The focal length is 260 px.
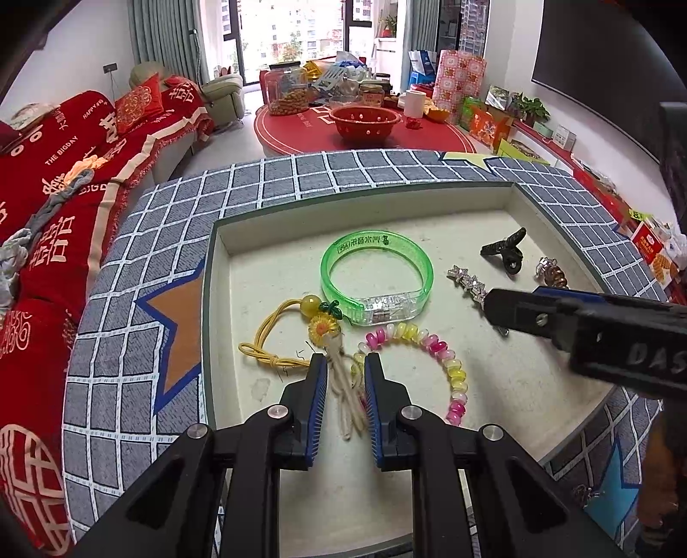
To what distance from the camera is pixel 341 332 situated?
154mm

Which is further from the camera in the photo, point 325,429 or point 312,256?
point 312,256

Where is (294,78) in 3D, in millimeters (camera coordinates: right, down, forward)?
(-227, -934, 851)

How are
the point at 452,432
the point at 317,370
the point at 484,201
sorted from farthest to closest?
the point at 484,201 → the point at 317,370 → the point at 452,432

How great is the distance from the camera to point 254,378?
14.0cm

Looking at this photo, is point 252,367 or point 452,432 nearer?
point 452,432

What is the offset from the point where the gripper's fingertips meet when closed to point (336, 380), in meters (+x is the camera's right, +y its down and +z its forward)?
(-0.005, 0.012, 0.005)

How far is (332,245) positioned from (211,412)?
0.129m

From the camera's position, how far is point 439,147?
0.611 metres

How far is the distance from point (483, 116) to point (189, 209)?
2.336 metres

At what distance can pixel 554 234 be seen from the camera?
0.190 meters

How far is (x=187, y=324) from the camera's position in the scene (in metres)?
0.163

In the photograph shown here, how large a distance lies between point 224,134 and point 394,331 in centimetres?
242.6

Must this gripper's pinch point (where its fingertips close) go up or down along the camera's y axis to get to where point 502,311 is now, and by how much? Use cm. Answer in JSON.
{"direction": "up", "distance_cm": 2.6}

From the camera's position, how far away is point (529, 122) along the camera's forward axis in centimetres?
145.9

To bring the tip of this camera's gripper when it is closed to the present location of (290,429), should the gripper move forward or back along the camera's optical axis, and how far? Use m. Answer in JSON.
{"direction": "back", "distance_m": 0.059}

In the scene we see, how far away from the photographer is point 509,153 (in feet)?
4.747

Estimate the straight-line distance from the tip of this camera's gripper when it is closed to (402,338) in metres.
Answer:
0.041

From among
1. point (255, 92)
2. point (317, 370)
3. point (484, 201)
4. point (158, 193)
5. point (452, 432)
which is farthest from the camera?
point (255, 92)

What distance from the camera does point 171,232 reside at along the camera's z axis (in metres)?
0.224

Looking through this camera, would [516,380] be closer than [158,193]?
Yes

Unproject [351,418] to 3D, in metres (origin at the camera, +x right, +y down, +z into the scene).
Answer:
(0.002, 0.064, 0.126)

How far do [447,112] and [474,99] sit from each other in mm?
1666

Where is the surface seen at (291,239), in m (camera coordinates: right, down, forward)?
(-0.043, -0.043, 0.202)

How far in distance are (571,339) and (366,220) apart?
0.173m

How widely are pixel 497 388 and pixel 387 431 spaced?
104mm

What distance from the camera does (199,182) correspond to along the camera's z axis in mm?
277
